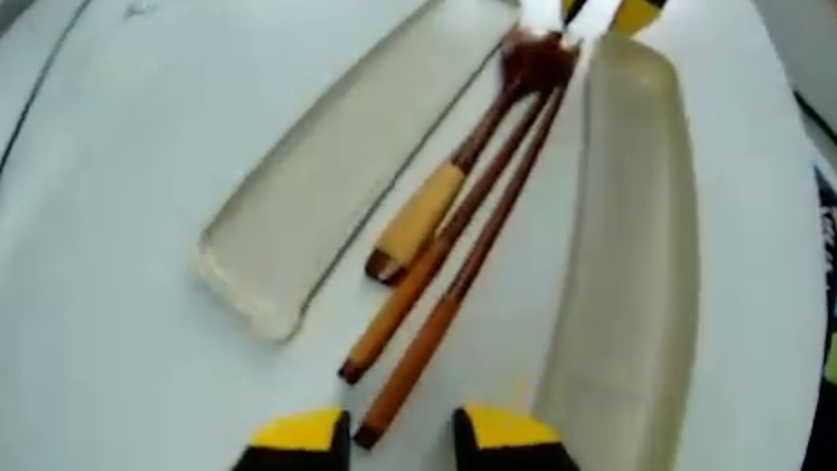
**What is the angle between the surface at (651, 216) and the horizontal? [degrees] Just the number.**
1

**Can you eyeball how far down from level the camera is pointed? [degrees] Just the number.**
66

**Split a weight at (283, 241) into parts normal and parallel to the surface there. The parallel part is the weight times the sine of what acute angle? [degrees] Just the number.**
1

